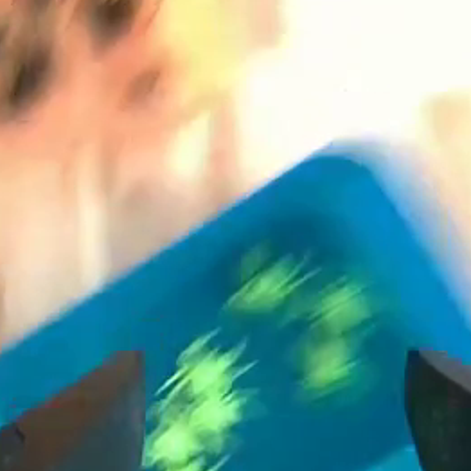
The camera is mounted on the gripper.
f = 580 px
Measured side to side, is the bright green spider located at (328, 353) larger than 0.01m? Yes or no?
Answer:
Yes.
